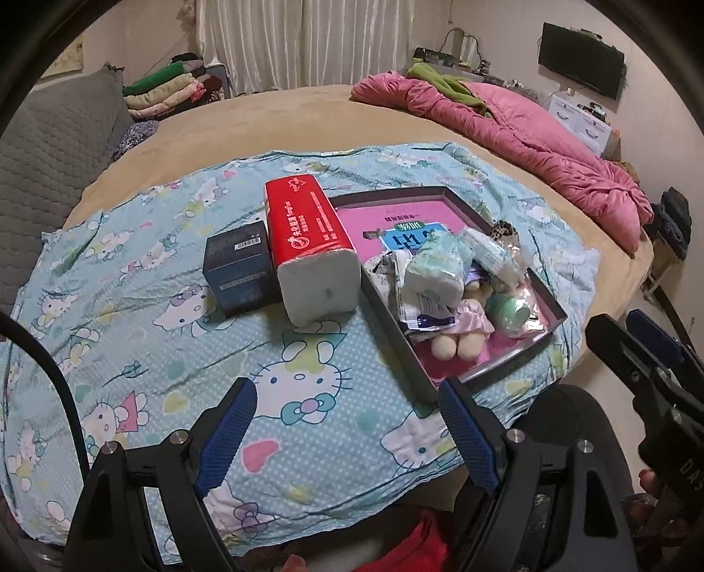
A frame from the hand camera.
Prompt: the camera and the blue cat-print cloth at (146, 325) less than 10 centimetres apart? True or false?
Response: False.

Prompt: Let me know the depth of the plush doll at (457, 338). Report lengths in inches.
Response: 9 inches or so.

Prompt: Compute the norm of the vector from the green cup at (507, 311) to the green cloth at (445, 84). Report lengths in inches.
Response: Roughly 44 inches.

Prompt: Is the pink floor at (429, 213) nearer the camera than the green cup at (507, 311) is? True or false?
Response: False.

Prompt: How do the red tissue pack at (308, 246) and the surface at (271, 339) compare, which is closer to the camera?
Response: The red tissue pack at (308, 246) is in front.

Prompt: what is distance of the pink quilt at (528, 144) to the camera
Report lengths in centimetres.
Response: Roughly 59 centimetres.

